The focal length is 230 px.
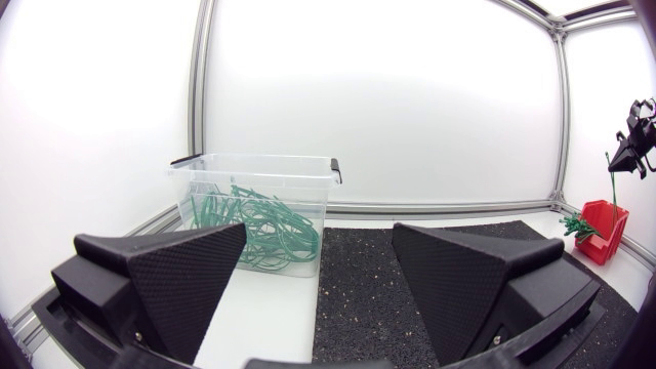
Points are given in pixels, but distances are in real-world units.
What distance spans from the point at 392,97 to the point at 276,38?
36.0cm

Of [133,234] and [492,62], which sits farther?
[492,62]

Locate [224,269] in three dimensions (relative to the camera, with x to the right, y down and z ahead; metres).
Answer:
(-0.032, 0.035, 0.070)

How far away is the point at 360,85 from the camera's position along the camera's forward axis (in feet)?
1.920

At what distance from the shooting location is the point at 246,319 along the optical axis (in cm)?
24.6

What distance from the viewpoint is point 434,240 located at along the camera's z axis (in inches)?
2.40

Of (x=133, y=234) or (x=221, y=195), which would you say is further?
(x=133, y=234)

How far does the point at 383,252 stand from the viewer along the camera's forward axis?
1.340 ft

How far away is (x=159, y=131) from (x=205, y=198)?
0.903ft

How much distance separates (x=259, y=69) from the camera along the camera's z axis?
589mm

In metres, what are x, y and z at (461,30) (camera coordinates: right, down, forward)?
(0.445, -0.426, 0.528)

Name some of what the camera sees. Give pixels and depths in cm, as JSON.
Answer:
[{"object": "bin", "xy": [257, 209], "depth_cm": 32.1}]

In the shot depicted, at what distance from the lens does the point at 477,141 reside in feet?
1.945

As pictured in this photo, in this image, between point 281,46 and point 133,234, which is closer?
point 133,234

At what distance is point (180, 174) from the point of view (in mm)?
313

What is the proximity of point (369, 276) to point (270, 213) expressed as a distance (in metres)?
0.186

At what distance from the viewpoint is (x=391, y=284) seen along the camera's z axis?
313mm

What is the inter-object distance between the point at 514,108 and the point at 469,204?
0.372 meters
